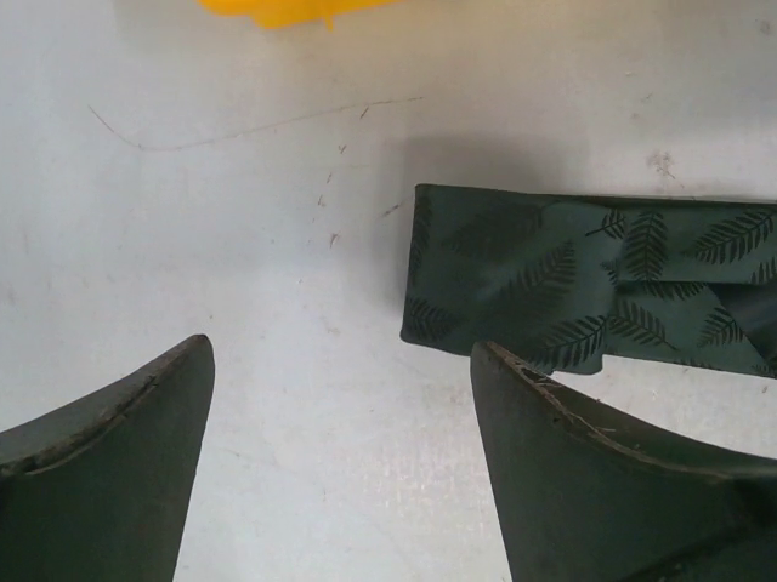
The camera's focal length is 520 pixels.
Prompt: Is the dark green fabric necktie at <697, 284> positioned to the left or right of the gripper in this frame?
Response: Looks like right.

